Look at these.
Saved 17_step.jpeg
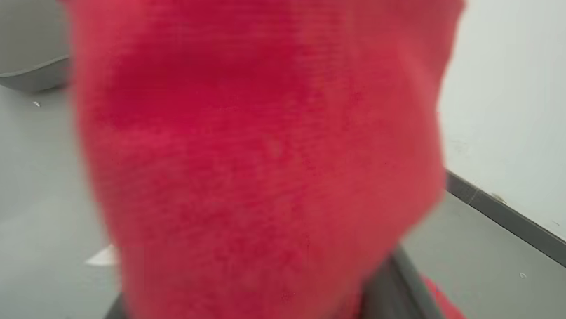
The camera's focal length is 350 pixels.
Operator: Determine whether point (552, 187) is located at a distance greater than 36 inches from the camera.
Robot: Nope.
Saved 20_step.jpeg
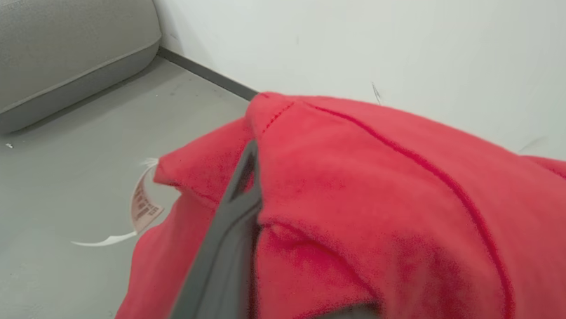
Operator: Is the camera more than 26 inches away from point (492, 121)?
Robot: Nope.
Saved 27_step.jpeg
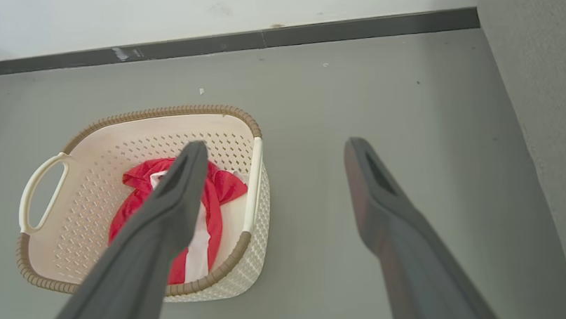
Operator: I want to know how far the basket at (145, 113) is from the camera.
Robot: 18.0 inches.
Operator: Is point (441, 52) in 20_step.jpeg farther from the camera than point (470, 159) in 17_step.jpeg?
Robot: Nope.
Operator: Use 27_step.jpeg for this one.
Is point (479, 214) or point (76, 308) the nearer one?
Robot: Point (76, 308).
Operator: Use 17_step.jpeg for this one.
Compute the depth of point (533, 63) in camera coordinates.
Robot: 18.3 inches.
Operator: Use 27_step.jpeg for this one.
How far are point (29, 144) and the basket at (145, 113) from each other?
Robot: 16.9 inches.
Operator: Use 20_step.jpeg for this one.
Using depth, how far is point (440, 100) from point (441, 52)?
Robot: 2.8 inches.
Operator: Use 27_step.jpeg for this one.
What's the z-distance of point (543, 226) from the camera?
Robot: 17.5 inches.
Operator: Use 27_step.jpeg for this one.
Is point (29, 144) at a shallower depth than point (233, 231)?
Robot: Nope.
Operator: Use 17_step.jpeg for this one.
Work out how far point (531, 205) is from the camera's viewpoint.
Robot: 22.0 inches.
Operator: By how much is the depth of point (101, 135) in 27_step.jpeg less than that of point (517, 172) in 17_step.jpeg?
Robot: 3.1 inches.
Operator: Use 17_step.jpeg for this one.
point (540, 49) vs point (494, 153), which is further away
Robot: Point (494, 153).
